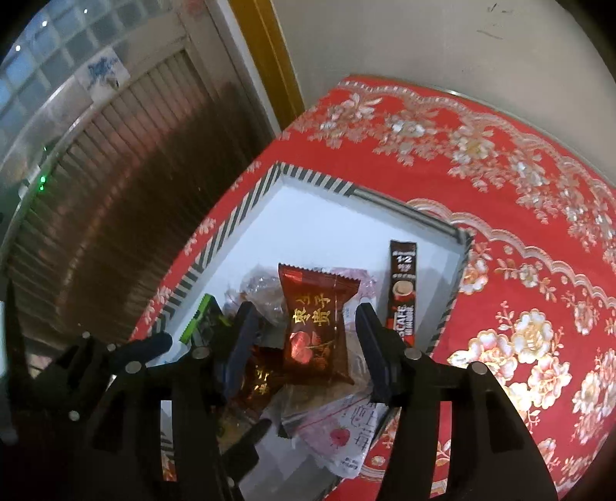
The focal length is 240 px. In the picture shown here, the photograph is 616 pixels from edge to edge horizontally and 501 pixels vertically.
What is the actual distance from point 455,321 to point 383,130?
27.3cm

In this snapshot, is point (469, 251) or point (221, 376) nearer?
point (221, 376)

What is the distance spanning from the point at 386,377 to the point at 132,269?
0.516m

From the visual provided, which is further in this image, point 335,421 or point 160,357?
point 160,357

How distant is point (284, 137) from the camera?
1.121 feet

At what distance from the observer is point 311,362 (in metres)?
0.124

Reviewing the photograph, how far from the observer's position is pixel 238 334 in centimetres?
9.0

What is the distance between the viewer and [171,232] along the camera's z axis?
1.526 ft

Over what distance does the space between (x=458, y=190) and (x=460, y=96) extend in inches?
11.13

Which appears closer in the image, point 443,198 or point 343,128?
point 443,198

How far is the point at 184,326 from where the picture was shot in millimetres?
230

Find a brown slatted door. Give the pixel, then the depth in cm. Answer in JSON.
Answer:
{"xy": [127, 185], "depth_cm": 33.9}

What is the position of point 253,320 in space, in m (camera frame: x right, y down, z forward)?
(-0.025, 0.033, 0.111)

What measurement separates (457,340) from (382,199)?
146 mm

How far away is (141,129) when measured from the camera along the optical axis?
31.3 cm

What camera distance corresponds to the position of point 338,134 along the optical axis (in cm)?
31.7

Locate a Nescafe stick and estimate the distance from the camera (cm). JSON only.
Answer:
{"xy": [402, 293], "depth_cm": 17.6}

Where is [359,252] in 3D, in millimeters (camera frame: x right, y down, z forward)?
(52, 0, 224)

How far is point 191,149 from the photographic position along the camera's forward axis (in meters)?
0.427
